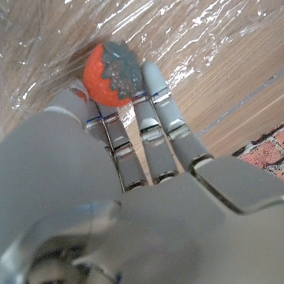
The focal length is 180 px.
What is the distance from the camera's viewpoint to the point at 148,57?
6.89 inches

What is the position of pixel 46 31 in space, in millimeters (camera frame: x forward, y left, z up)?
(118, 68, 72)

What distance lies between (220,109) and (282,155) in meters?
0.318

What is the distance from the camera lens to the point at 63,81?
151mm

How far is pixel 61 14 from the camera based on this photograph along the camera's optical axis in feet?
0.380

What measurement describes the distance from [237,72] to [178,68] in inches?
4.21

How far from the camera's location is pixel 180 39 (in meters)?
0.178

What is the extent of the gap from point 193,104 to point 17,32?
0.228 meters

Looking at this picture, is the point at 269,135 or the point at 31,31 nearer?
the point at 31,31

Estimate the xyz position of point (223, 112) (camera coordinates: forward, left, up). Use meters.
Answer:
(0.337, -0.141, 0.048)

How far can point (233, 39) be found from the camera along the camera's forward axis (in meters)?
0.211

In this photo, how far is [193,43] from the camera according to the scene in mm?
188

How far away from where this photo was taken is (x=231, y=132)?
0.431 meters

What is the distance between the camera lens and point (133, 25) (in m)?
0.146

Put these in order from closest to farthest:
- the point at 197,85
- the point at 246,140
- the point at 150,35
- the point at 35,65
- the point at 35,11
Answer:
the point at 35,11 → the point at 35,65 → the point at 150,35 → the point at 197,85 → the point at 246,140

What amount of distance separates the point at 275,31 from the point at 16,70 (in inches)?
11.12

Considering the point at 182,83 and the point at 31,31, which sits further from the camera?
the point at 182,83

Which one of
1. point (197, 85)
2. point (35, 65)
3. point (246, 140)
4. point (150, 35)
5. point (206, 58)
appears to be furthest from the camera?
point (246, 140)

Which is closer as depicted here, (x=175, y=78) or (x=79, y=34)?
(x=79, y=34)

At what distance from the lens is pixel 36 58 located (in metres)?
0.127

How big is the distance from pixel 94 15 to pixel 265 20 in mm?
191

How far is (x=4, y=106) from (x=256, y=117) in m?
0.469

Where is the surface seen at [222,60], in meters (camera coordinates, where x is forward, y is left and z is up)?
(0.230, -0.095, 0.090)
